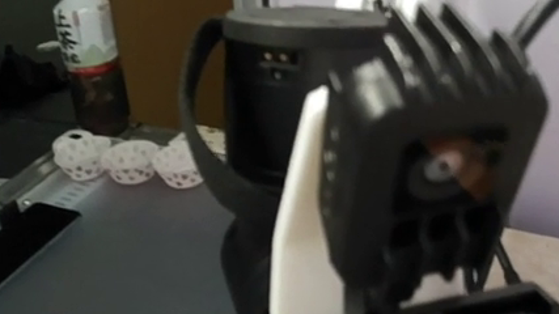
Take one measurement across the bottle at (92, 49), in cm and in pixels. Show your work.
Physical span ≈ 7.0 cm
Opposite edges: (63, 56), (116, 45)
Span in the image = √((116 - 63)² + (56 - 45)²) = 54 px
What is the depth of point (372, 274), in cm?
13.2
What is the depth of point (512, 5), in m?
0.621
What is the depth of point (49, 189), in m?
0.760
